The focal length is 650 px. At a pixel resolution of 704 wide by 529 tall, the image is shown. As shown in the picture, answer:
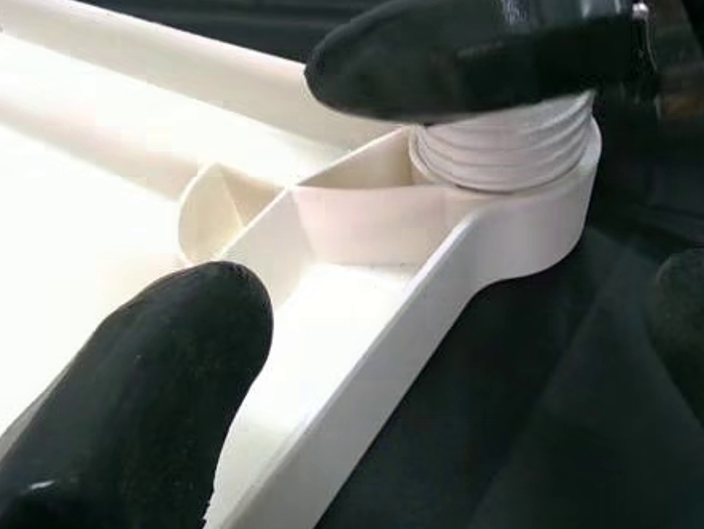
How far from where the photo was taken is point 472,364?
21.3 cm

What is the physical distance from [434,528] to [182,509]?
0.12m

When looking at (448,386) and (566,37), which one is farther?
(448,386)

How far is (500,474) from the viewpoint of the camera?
0.616 feet

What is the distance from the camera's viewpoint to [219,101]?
0.895 feet

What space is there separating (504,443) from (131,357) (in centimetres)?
14.7

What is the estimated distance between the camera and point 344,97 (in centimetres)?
14.5

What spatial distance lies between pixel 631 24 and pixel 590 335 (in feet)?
0.40

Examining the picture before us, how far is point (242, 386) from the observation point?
93 millimetres

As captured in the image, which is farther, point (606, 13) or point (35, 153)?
point (35, 153)

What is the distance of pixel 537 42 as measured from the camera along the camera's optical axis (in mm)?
117

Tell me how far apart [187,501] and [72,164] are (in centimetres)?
24.4

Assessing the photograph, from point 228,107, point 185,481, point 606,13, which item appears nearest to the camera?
point 185,481

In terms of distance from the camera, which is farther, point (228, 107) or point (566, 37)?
point (228, 107)

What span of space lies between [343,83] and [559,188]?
3.49 inches

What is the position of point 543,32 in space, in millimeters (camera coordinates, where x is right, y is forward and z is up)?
(35, 116, 43)

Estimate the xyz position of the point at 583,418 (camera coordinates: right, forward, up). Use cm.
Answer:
(7.1, 19.4, -4.7)

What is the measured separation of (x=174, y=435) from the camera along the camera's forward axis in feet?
0.24

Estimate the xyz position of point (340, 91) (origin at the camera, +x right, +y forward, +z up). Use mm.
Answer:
(-2, 144, 38)

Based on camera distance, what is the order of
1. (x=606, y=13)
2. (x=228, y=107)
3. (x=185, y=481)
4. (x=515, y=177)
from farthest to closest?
(x=228, y=107), (x=515, y=177), (x=606, y=13), (x=185, y=481)

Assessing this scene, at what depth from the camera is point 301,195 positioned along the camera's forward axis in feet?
0.69

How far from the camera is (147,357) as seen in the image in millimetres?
72

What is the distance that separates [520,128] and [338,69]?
0.206 ft
